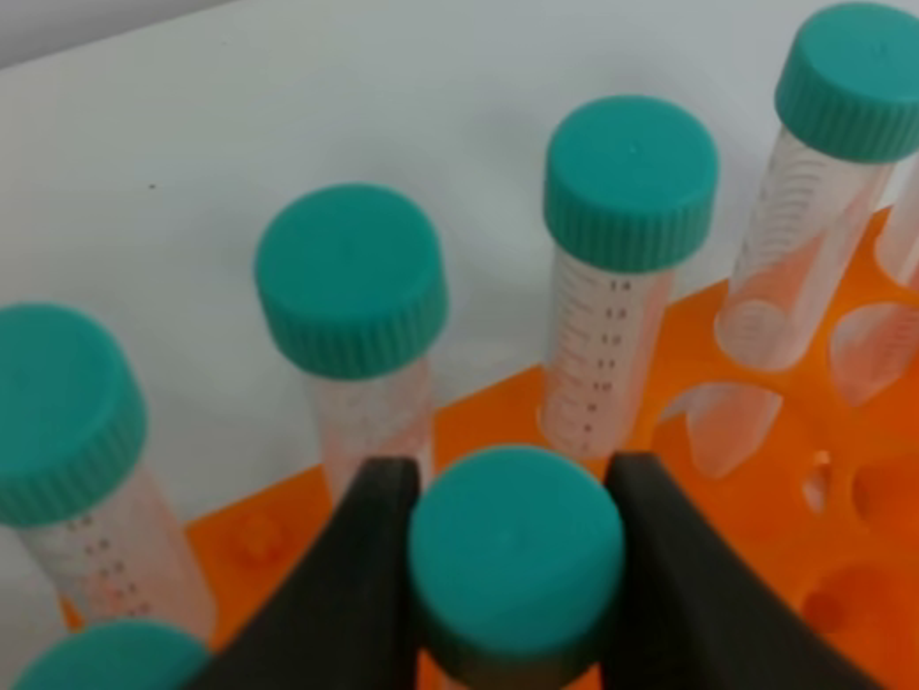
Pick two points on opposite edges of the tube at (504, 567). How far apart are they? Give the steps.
True span ≈ 1.9 cm
Endpoints: (409, 567), (624, 567)
Apparent span = 624 − 409 = 215 px
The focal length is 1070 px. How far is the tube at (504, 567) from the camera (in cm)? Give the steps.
Depth = focal length × true span ÷ apparent span = 1070 × 1.9 ÷ 215 = 9.5 cm
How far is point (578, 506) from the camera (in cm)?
9.9
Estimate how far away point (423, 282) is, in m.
0.136
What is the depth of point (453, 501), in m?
0.100
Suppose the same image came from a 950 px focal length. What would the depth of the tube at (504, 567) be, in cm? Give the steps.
Depth = focal length × true span ÷ apparent span = 950 × 1.9 ÷ 215 = 8.4 cm
